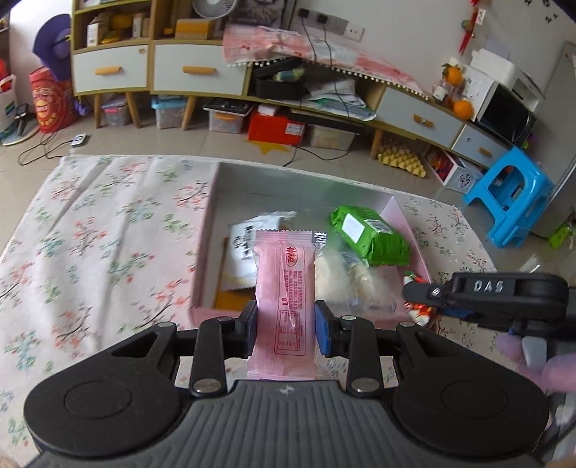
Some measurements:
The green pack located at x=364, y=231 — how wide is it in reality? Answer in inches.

About 1.9 inches.

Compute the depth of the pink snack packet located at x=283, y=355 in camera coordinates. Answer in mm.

About 128 millimeters.

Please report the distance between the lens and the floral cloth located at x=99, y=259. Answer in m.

About 0.235 meters.

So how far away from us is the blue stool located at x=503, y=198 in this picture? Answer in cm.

About 121.2 centimeters.

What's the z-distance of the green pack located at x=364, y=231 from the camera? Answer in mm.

About 291 millimeters.

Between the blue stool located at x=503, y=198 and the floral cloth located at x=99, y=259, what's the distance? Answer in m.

About 1.830 meters.

